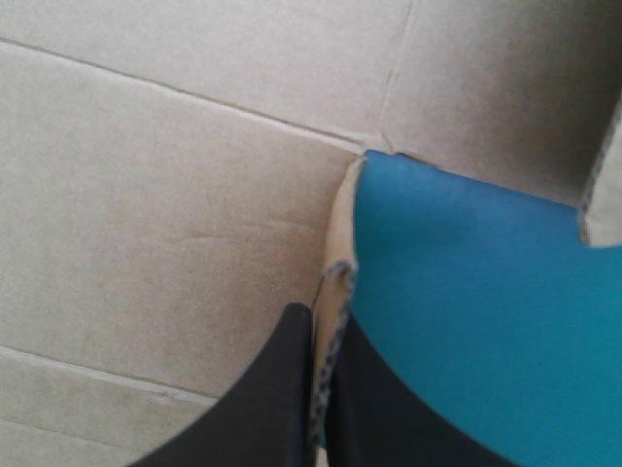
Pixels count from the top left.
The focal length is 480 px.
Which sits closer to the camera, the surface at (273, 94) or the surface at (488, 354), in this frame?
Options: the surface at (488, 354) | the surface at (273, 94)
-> the surface at (273, 94)
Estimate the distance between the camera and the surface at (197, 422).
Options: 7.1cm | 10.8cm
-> 7.1cm
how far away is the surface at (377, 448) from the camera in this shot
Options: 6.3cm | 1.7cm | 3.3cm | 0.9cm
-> 6.3cm
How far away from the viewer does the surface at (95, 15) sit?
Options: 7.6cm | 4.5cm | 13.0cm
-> 13.0cm
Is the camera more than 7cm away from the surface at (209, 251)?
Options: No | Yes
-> Yes
